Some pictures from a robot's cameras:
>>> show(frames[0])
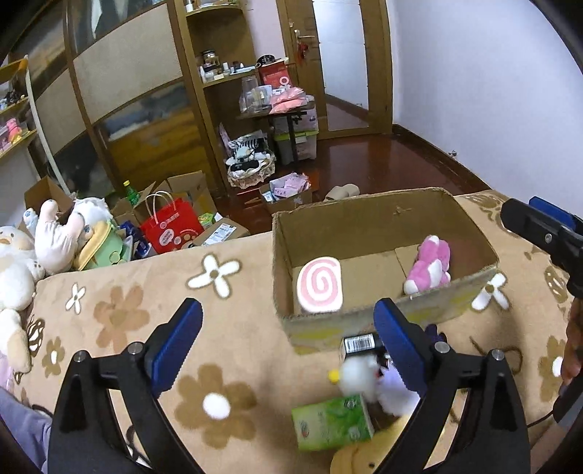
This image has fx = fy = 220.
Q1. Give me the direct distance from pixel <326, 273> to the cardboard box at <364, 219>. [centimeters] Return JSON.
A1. {"result_cm": 9.3}

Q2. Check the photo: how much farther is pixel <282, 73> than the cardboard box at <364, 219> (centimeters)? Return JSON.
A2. {"result_cm": 95.2}

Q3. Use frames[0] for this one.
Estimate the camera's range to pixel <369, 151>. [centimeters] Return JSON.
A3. {"result_cm": 160.5}

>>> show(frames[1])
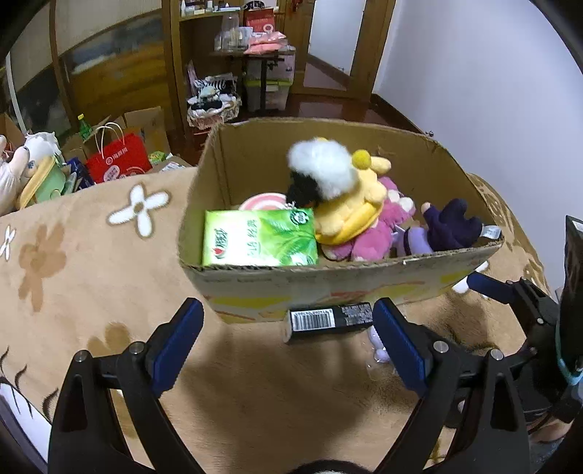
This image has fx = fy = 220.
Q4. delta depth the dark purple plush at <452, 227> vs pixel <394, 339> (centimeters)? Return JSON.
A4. {"result_cm": 6.0}

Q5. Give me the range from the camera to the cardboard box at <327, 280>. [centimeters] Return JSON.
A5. {"result_cm": 11.9}

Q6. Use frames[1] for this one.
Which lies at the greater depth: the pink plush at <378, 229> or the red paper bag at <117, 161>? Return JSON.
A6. {"result": "red paper bag"}

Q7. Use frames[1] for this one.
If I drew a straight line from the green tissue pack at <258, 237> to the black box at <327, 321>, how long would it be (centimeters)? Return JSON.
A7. {"result_cm": 7.6}

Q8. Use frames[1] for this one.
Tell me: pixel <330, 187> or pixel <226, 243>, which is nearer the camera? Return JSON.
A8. {"result": "pixel <226, 243>"}

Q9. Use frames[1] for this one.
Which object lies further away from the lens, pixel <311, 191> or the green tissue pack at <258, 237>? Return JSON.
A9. {"result": "pixel <311, 191>"}

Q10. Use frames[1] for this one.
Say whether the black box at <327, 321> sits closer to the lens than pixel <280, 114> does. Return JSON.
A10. {"result": true}

